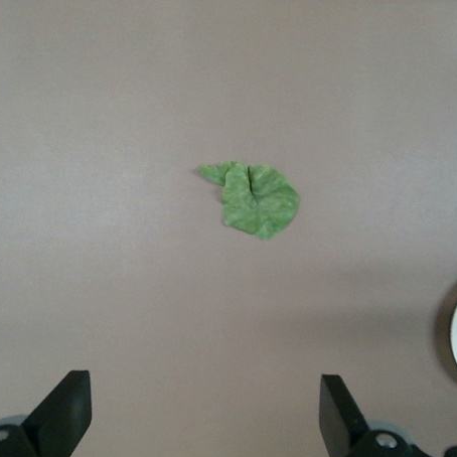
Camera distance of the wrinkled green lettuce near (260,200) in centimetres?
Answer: 56.1 centimetres.
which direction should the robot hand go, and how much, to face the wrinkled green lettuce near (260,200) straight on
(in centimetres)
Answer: Right 5.2 centimetres, up 9.2 centimetres.
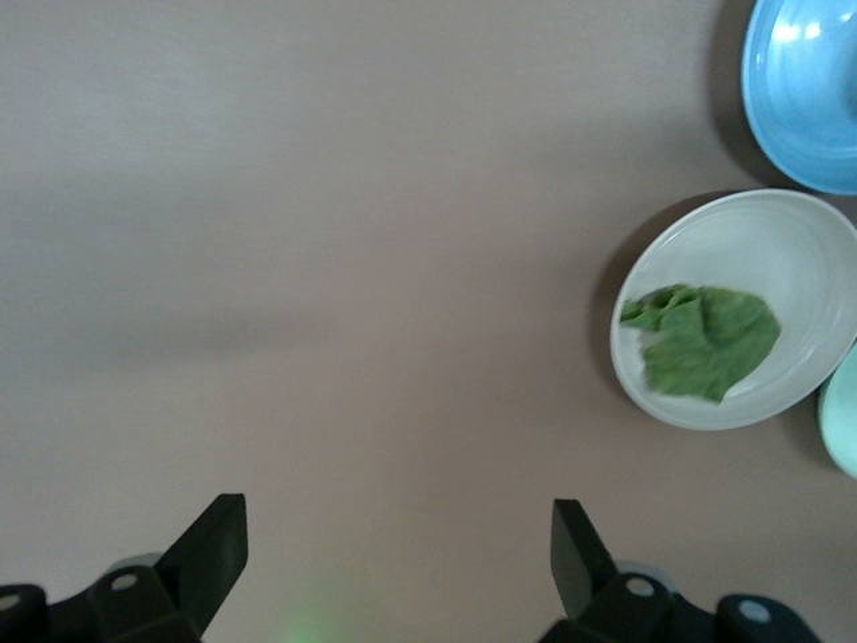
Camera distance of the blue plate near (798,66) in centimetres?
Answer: 34.6 centimetres.
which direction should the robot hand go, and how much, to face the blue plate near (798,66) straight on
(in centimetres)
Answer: Right 25.6 centimetres, up 22.1 centimetres.
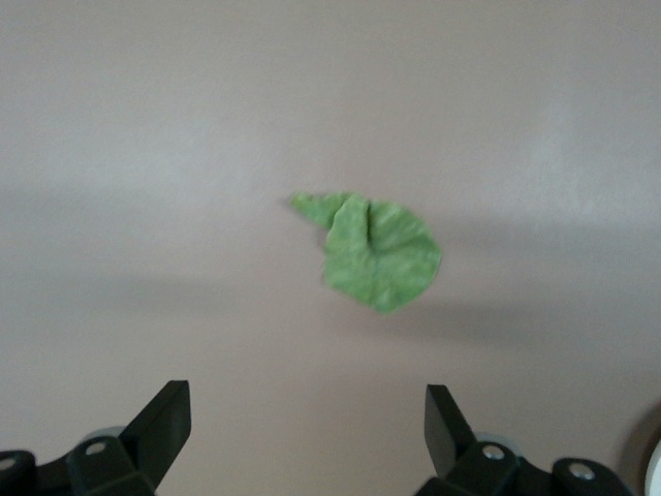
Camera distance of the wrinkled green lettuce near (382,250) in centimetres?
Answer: 37.7 centimetres.
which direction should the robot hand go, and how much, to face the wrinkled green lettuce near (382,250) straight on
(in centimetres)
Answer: Right 5.6 centimetres, up 4.5 centimetres.
